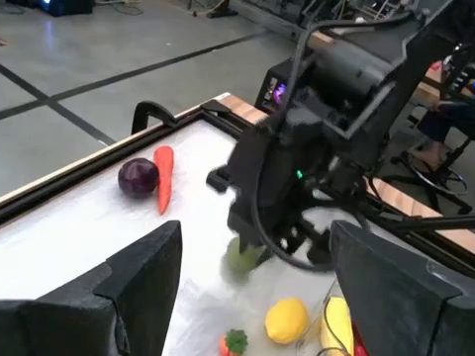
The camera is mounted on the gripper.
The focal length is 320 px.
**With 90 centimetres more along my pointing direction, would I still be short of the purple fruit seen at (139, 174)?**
no

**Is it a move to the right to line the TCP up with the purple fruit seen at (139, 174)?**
no

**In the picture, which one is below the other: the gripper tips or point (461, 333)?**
point (461, 333)

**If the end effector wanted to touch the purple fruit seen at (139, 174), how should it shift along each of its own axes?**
left by 15.4 centimetres; down by 11.1 centimetres; forward by 39.4 centimetres

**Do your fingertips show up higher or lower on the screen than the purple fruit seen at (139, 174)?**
lower

